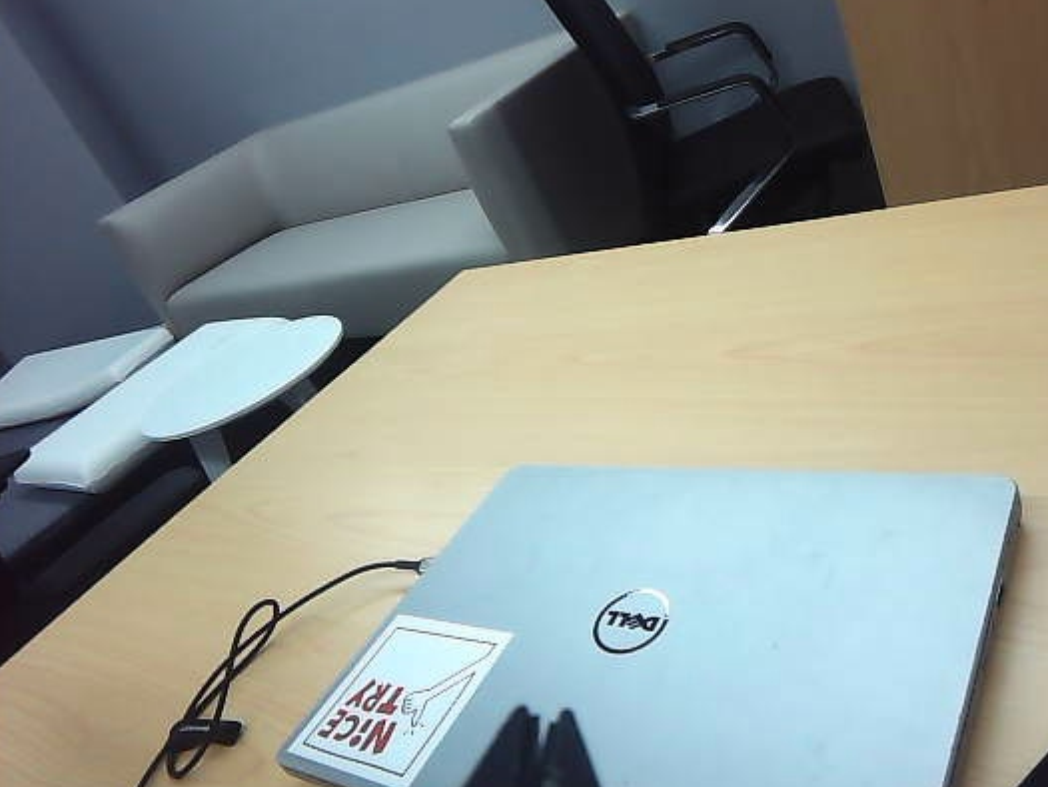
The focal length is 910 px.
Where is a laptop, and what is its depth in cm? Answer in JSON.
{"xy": [761, 638], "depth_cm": 40.6}
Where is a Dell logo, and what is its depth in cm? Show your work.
Pixel: (631, 622)
Edge pixels: (594, 640), (668, 603)
Size in pixels = sqrt((668 - 594)^2 + (640 - 603)^2) = 83 px
True size ≈ 4.0 cm
Depth = focal length * true size / size in pixels = 910 * 4.0 / 83 = 43.9 cm
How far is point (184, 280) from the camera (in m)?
3.241
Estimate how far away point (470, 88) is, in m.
2.787
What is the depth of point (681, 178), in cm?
220.9
